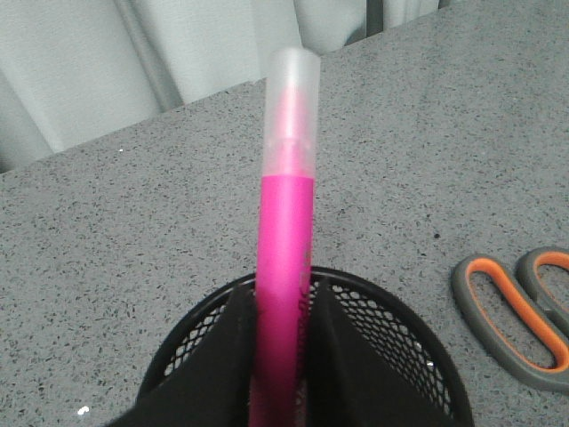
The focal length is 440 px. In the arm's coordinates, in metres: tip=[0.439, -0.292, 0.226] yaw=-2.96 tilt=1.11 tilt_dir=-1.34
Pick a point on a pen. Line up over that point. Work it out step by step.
Pen: at (291, 107)
Going straight down, the gripper lands at: (283, 320)
Error right in the image ≈ 0.004 m
Error up in the image ≈ 0.031 m
Image right, in the arm's axes = (cos(yaw), sin(yaw)) = (cos(-2.96), sin(-2.96)) = (-0.984, -0.181)
Image up, in the arm's axes = (-sin(yaw), cos(yaw)) = (0.181, -0.984)
Move = error right × image right + error up × image up = 0.004 × (-0.984, -0.181) + 0.031 × (0.181, -0.984) = (0.002, -0.031) m
Target = tip + move = (0.439, -0.292) + (0.002, -0.031) = (0.441, -0.323) m
Distance to move = √(0.002² + (-0.031)²) = 0.031 m
Lined up to begin with (within 0.02 m)? 0.031 ≥ 0.02, so no
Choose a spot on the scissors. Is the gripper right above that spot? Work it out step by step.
Scissors: at (540, 310)
Going straight down, the gripper lands at: (283, 320)
Error right in the image ≈ 0.124 m
Error up in the image ≈ 0.055 m
Image right, in the arm's axes = (cos(yaw), sin(yaw)) = (cos(-2.96), sin(-2.96)) = (-0.984, -0.181)
Image up, in the arm's axes = (-sin(yaw), cos(yaw)) = (0.181, -0.984)
Move = error right × image right + error up × image up = 0.124 × (-0.984, -0.181) + 0.055 × (0.181, -0.984) = (-0.112, -0.077) m
Target = tip + move = (0.439, -0.292) + (-0.112, -0.077) = (0.327, -0.369) m
Distance to move = √((-0.112)² + (-0.077)²) = 0.136 m
Lined up (within 0.02 m)? 0.136 ≥ 0.02, so no
